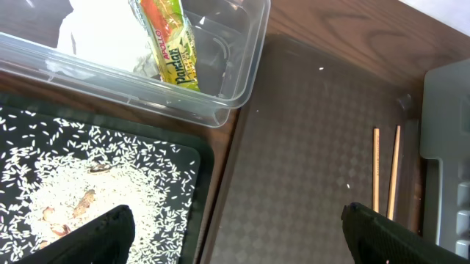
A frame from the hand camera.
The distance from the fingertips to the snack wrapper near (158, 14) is 24.3 cm.
